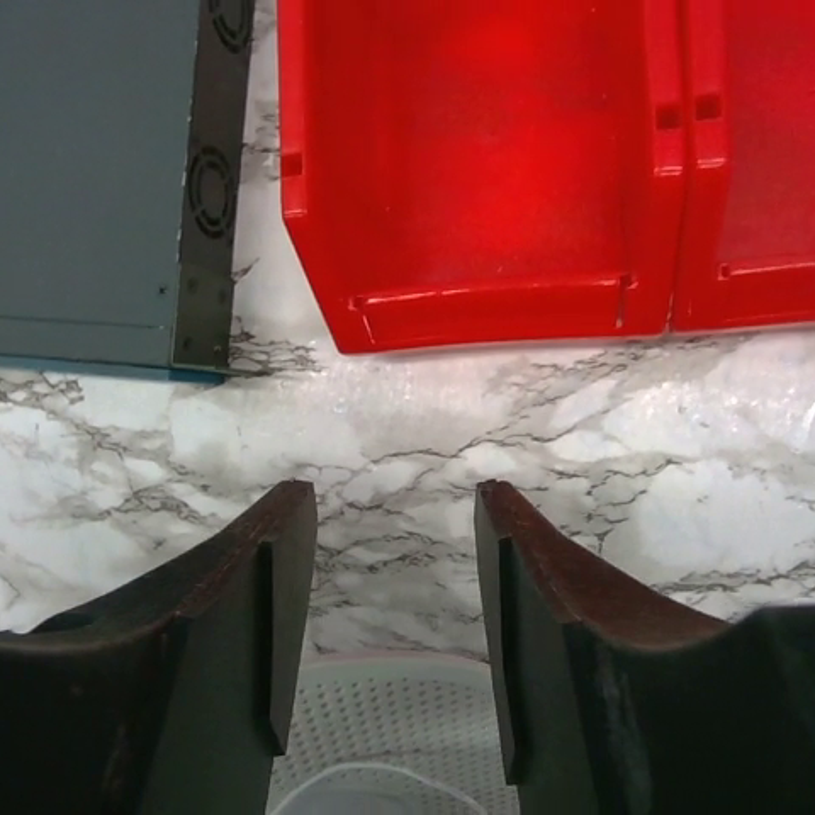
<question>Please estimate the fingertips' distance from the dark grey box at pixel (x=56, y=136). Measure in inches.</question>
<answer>The fingertips are 9.1 in from the dark grey box.</answer>
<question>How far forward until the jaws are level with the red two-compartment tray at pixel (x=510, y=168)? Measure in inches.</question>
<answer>6.6 in in the pointing direction.</answer>
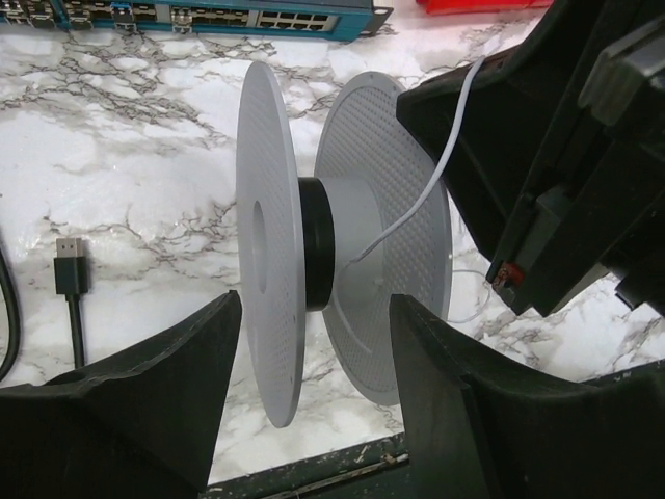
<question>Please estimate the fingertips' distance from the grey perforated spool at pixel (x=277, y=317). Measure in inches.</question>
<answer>The fingertips are 1.7 in from the grey perforated spool at pixel (x=277, y=317).</answer>
